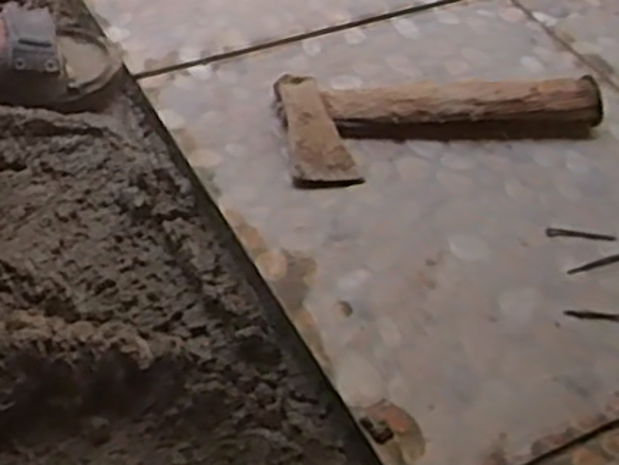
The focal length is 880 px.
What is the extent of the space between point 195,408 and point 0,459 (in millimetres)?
122

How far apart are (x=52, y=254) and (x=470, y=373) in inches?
11.44

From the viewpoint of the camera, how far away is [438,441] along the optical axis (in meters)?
0.562

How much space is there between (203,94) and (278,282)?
7.84 inches

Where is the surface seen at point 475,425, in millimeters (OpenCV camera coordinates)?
(97, 115, 576)

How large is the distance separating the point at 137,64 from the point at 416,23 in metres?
0.267

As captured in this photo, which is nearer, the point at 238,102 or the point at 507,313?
the point at 507,313

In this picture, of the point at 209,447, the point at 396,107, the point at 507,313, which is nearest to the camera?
the point at 209,447

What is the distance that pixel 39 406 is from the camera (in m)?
0.528

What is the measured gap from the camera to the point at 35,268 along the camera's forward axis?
1.973ft

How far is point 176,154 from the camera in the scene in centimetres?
68.0

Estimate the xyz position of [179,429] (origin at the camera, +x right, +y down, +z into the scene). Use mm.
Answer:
(-82, 122, 560)

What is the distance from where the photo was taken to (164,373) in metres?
0.563

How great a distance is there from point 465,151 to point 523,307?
14.6 cm

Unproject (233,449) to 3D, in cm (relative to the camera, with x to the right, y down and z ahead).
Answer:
(-4.8, 13.2, 56.1)

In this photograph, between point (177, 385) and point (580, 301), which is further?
point (580, 301)

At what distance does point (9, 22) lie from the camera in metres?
0.690

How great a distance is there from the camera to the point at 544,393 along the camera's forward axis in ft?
1.980

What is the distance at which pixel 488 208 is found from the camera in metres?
0.698

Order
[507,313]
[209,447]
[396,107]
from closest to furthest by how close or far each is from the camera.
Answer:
[209,447] < [507,313] < [396,107]

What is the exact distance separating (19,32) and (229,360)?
0.322 m

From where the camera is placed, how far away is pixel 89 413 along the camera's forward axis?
0.542 metres
